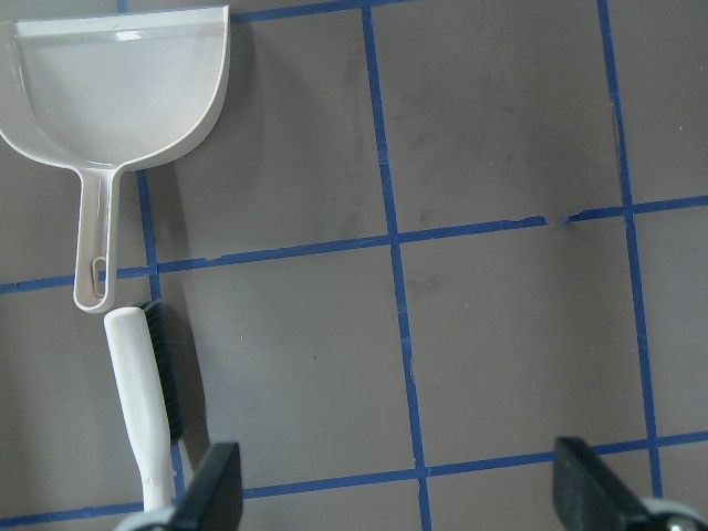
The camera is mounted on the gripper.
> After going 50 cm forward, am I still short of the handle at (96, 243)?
no
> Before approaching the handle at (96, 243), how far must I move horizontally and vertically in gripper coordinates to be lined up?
You'd move 24.8 cm to the left and 4.9 cm up.
